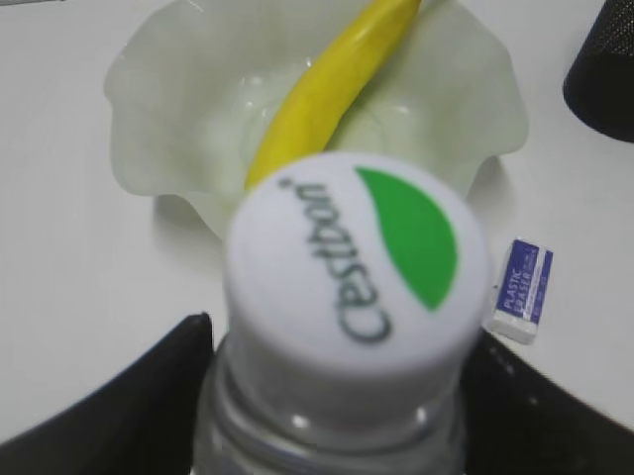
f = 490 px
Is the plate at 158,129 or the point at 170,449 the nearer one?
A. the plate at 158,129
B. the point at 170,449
B
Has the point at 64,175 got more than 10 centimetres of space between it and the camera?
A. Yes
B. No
A
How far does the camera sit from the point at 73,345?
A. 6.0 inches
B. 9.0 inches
B
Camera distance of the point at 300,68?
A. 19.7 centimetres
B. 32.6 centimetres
B
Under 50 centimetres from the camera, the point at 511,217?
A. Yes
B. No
A
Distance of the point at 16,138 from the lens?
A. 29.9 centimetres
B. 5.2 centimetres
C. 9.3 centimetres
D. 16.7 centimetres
A
